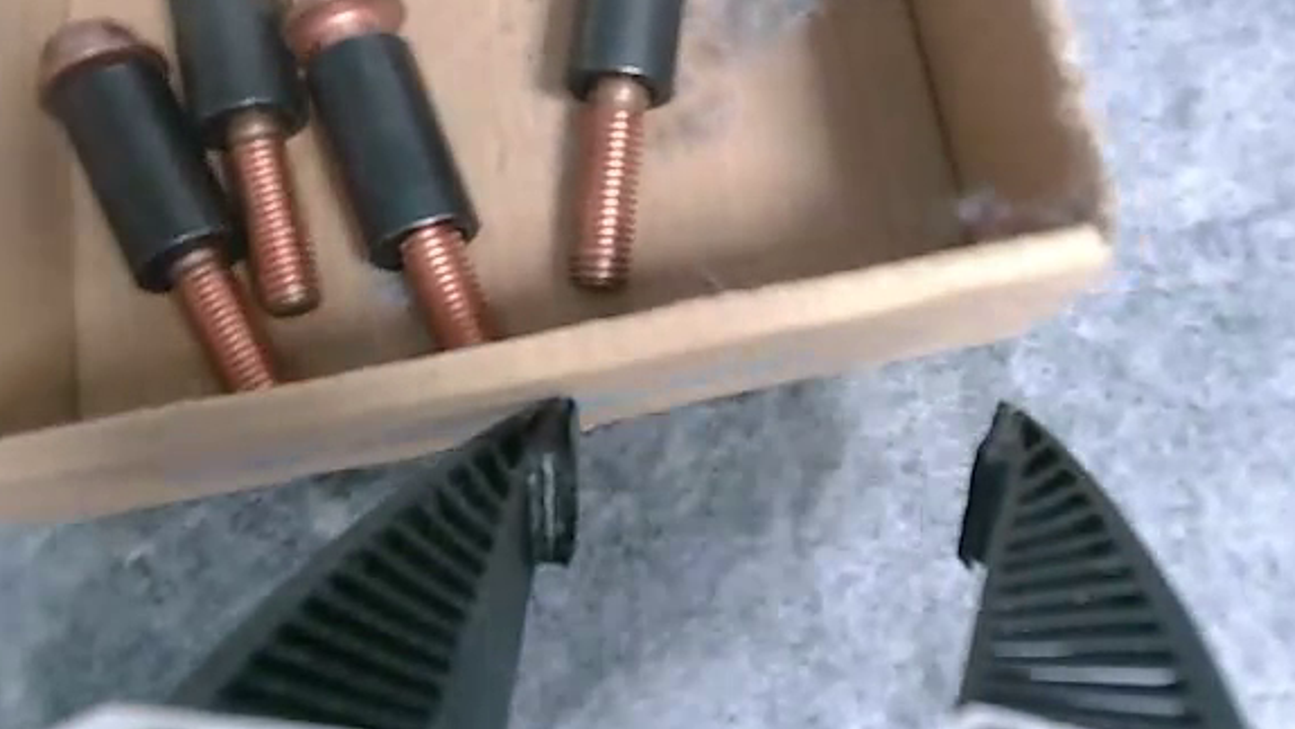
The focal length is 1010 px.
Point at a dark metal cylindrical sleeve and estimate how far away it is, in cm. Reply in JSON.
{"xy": [366, 82], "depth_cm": 15.8}
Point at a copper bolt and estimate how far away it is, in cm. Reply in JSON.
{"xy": [612, 120], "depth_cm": 15.6}
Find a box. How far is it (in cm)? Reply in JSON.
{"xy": [876, 183], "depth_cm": 15.9}
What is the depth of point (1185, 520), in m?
0.14
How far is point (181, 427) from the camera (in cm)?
11.0
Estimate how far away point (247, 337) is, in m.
0.16
